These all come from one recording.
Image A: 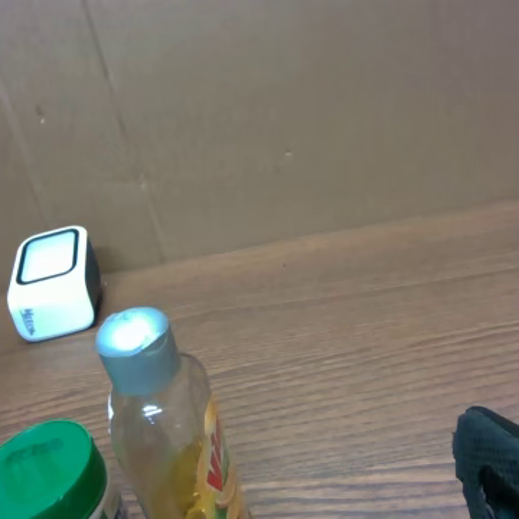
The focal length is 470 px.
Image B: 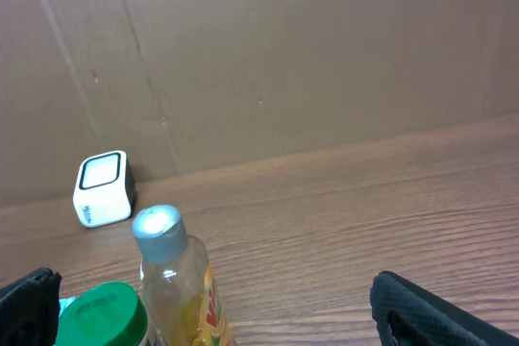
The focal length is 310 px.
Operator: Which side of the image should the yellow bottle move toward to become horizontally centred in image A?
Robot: right
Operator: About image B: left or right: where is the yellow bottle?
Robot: left
